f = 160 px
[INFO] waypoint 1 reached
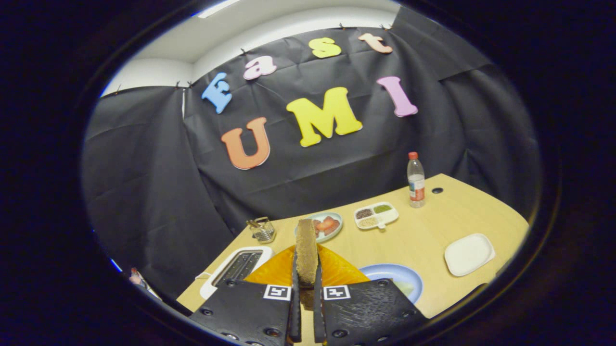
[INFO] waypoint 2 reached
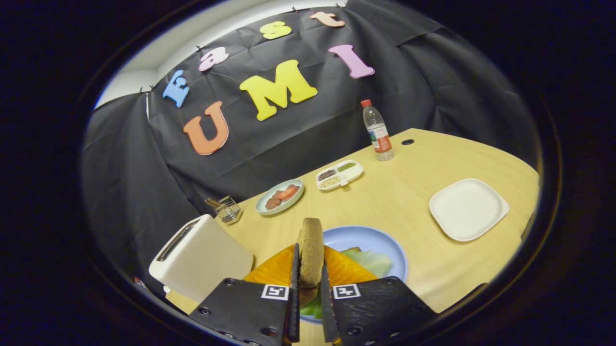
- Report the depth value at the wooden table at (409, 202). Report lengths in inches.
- 10.7 in
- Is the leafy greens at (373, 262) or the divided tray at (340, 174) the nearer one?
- The leafy greens
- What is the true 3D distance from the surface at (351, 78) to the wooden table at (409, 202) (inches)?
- 31.3 in
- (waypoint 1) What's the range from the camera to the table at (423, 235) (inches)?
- 13.1 in
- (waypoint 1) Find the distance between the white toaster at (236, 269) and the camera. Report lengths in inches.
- 9.0 in
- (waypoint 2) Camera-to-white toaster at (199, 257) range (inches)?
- 6.2 in
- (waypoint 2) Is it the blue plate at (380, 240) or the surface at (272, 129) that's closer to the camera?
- The blue plate at (380, 240)
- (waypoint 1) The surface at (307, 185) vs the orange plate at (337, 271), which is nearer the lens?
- The orange plate at (337, 271)
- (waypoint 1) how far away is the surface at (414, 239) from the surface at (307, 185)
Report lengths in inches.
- 25.2 in
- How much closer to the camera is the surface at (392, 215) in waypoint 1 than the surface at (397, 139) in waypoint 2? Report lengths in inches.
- 5.3 in
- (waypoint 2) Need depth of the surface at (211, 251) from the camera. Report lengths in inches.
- 7.5 in
